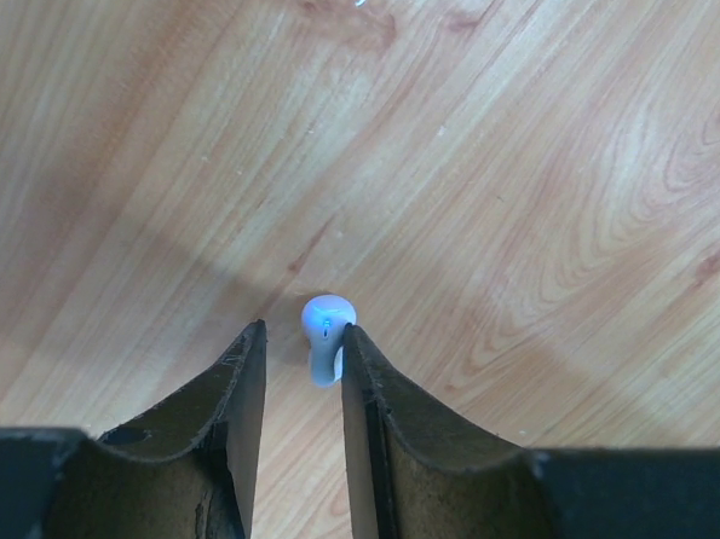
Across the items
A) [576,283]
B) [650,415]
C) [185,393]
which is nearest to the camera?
[185,393]

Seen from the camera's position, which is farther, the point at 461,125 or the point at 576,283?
the point at 576,283

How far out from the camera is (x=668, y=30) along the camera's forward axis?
150 millimetres

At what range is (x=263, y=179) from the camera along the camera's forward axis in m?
0.134

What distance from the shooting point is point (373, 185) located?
145 millimetres

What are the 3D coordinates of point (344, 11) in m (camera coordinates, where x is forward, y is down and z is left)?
(0.120, -0.059, 0.004)

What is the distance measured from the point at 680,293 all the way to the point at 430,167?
0.124 meters

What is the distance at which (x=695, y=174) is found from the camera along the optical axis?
0.180m

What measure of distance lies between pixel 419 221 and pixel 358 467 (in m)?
0.077

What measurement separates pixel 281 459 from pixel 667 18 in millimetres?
181

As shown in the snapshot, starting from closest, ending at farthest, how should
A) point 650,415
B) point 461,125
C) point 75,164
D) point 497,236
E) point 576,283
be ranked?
point 75,164
point 461,125
point 497,236
point 576,283
point 650,415

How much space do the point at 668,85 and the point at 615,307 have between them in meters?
0.079

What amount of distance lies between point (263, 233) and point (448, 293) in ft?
0.215

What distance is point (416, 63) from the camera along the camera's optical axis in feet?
0.432

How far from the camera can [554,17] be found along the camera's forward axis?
0.451 ft

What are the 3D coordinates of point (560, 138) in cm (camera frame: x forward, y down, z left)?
(15.6, -3.8, -5.7)

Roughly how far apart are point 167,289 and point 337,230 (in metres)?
0.050

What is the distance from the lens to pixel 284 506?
0.203 meters

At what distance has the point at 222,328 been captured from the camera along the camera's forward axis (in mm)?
152

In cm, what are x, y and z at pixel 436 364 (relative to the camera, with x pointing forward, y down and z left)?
(18.7, 3.3, -2.6)

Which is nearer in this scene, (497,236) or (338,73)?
(338,73)

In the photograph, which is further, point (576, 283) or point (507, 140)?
point (576, 283)

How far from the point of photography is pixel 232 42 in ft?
0.379
